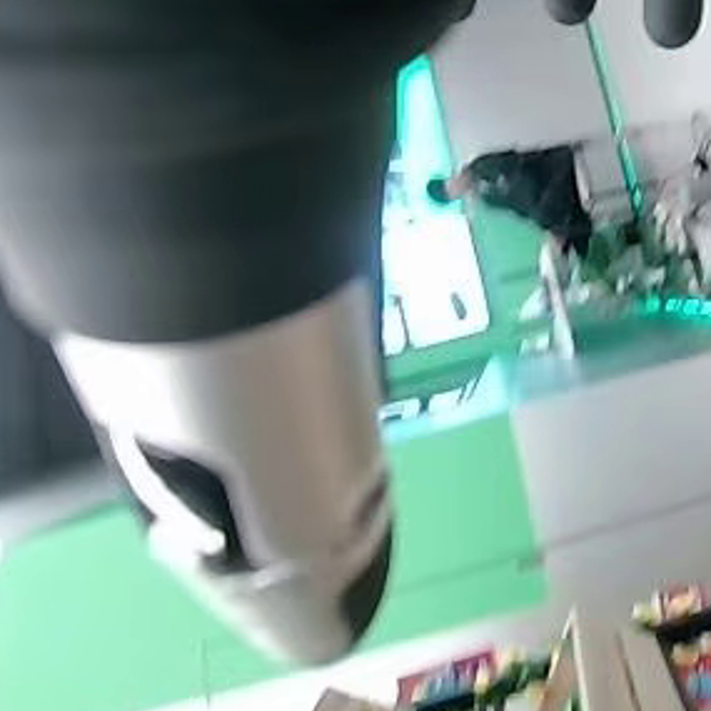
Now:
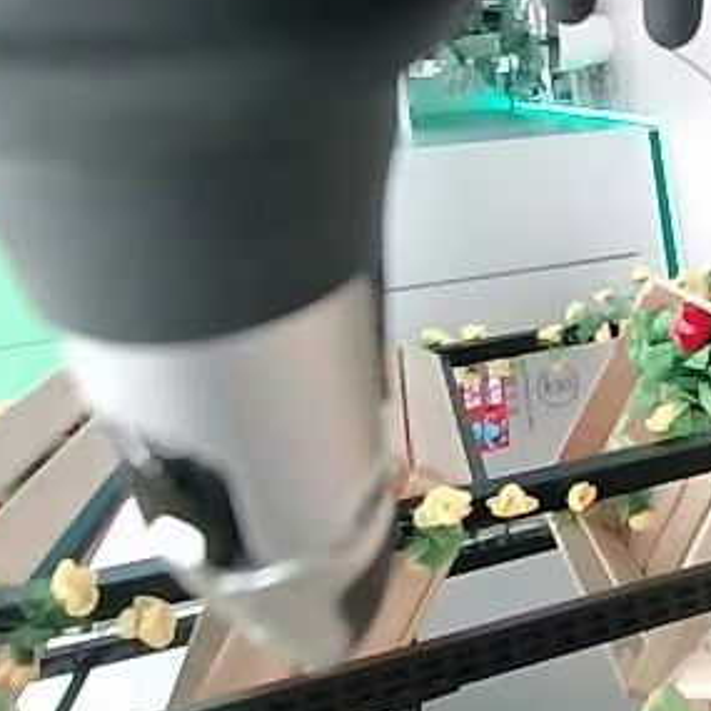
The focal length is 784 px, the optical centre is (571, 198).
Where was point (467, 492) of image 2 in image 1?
out of view
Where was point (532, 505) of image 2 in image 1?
out of view
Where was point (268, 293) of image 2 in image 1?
on the gripper
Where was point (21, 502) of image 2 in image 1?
out of view
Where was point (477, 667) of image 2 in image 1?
out of view
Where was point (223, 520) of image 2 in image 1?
on the gripper
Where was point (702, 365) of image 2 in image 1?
out of view
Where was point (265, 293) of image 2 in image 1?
on the gripper
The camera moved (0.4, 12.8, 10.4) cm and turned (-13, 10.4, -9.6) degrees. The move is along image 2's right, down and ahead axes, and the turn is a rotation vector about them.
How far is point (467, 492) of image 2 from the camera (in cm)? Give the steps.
In image 1: out of view, so can't triangulate
Depth by eye ~ 69.1 cm
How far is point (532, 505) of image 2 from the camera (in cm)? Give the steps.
In image 1: out of view, so can't triangulate
Depth by eye ~ 69.4 cm
